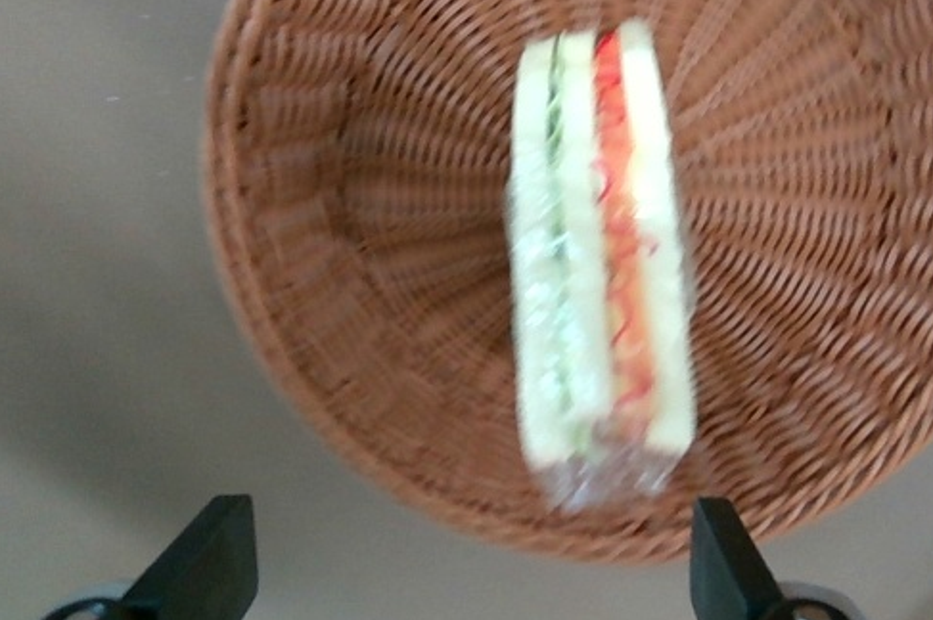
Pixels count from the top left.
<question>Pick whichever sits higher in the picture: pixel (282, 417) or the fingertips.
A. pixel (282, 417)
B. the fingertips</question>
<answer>A. pixel (282, 417)</answer>
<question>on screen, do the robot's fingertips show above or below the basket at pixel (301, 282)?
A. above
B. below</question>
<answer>B. below</answer>
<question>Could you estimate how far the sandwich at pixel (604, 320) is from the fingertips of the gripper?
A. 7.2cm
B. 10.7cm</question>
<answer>A. 7.2cm</answer>
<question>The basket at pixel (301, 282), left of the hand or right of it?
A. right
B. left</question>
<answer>B. left</answer>
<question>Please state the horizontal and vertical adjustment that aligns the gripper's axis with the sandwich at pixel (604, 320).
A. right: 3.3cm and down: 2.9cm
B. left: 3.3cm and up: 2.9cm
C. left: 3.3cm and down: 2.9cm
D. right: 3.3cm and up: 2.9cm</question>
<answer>D. right: 3.3cm and up: 2.9cm</answer>
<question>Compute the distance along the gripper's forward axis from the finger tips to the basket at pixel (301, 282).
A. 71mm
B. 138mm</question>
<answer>B. 138mm</answer>
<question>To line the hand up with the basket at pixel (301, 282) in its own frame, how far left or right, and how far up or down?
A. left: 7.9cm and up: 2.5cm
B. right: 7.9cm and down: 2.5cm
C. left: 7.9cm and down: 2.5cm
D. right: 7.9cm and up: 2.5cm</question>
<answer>A. left: 7.9cm and up: 2.5cm</answer>
